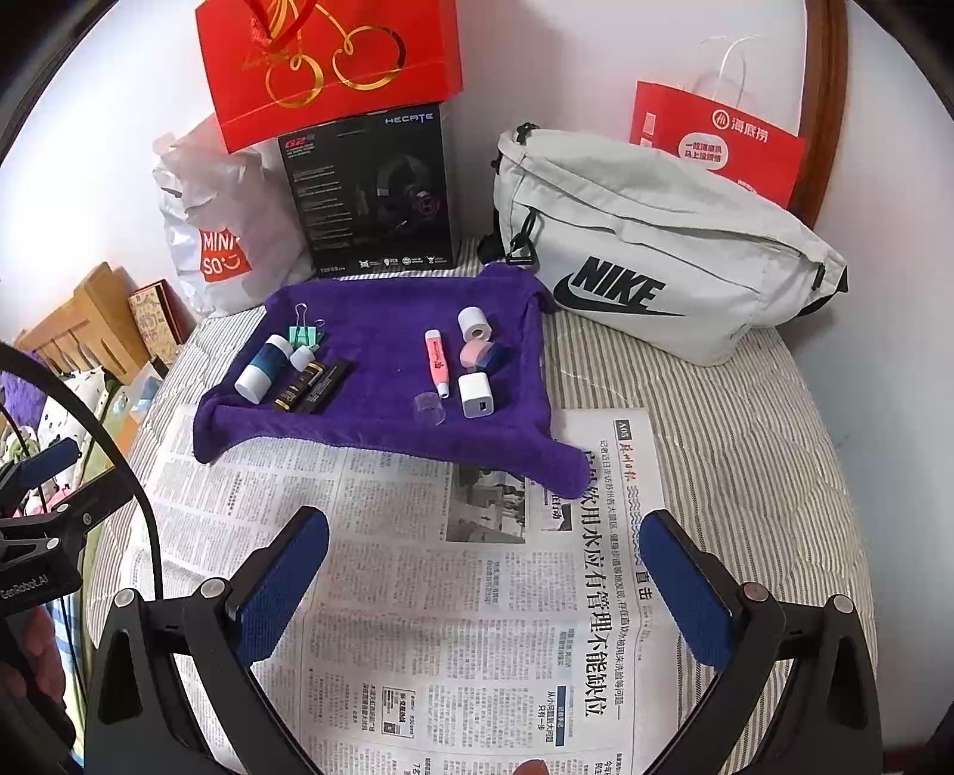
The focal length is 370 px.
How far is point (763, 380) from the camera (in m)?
0.348
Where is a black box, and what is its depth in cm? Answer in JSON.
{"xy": [369, 179], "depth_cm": 37.1}
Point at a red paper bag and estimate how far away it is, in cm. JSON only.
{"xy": [733, 143], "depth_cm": 28.4}
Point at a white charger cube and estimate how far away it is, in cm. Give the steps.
Position in the image: (475, 386)
Edge pixels: (471, 373), (480, 416)
Span in the image = √((480 - 471)² + (416 - 373)²) = 44 px
Physical span ≈ 3.9 cm
Distance from the camera = focal length · physical span / span in the image = 370 · 3.9 / 44 = 32.8 cm
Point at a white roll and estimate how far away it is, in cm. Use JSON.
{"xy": [471, 318], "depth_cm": 36.7}
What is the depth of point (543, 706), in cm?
18.3
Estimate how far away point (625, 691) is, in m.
0.184
